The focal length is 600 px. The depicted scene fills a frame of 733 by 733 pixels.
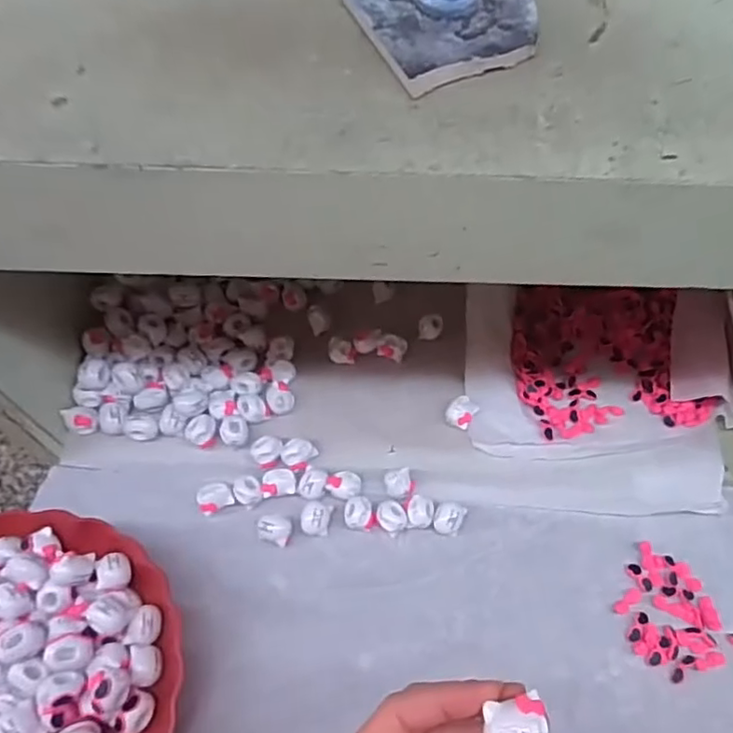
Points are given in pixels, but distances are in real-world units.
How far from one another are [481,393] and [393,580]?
0.552 ft

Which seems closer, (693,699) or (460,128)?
(460,128)

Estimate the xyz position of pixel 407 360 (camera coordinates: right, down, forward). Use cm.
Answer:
(3.9, -0.3, 53.1)

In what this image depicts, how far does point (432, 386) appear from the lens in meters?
0.509

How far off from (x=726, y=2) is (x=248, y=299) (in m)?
0.419

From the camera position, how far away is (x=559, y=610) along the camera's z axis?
0.404 meters

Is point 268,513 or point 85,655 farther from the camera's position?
point 268,513

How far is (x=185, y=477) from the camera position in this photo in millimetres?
494

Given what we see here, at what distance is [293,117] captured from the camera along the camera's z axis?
0.279 meters

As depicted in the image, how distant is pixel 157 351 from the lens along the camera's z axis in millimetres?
543

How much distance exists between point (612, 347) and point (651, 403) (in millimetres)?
65

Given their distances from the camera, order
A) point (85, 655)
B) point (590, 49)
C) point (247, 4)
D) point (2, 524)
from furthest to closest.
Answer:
point (2, 524), point (85, 655), point (247, 4), point (590, 49)

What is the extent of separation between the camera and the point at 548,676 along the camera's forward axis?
15.05 inches

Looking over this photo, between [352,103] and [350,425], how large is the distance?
274 mm

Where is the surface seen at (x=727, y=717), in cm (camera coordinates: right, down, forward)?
(24.3, 23.7, 34.8)

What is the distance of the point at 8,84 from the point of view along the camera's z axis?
1.012 ft

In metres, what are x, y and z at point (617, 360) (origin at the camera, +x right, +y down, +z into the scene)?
(0.224, -0.004, 0.506)

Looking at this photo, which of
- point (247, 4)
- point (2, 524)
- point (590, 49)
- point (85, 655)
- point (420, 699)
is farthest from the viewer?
point (2, 524)

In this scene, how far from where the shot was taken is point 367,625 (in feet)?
1.378

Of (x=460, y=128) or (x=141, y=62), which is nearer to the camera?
(x=460, y=128)

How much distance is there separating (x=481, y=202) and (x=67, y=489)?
418mm

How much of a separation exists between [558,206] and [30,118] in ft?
0.748

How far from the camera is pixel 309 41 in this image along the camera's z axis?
1.020 feet
